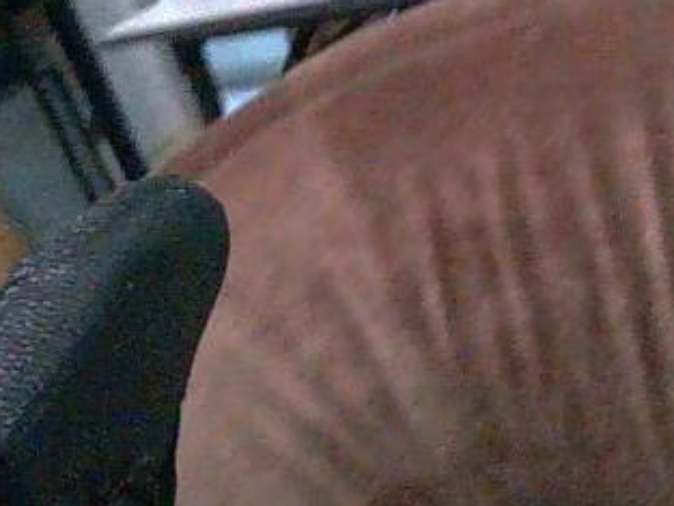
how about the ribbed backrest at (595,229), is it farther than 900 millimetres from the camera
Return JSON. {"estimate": false}
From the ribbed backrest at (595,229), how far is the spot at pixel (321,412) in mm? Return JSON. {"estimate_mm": 220}
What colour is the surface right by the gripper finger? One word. Brown
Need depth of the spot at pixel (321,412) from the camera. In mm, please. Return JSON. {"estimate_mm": 609}
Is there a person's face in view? No, there is no face in view.
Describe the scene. A large, curved brown surface with ridges or folds fills most of the view. A dark, rounded gripper finger is at the left. Behind, there is a blurry background with a pale flat edge and some dark upright shapes.
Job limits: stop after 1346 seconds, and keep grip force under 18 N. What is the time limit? 1346 seconds
